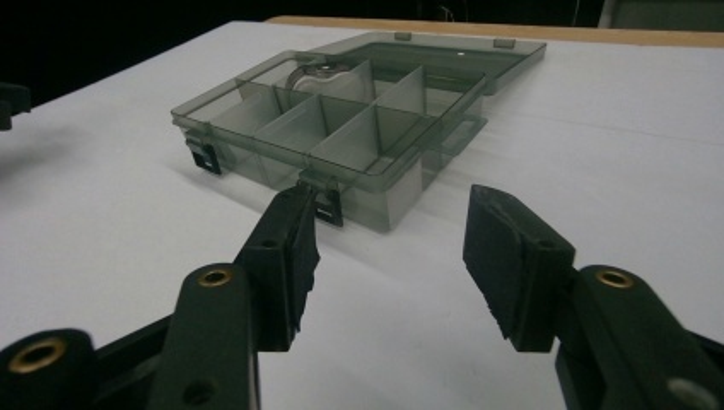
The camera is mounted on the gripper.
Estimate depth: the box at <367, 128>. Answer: 23.8 centimeters
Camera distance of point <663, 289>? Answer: 16.0 centimeters
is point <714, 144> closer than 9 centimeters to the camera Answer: nope
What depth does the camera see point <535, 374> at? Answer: 14.2 centimeters
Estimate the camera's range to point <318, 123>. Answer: 27.0 centimeters
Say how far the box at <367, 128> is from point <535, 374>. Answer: 16.2 centimeters
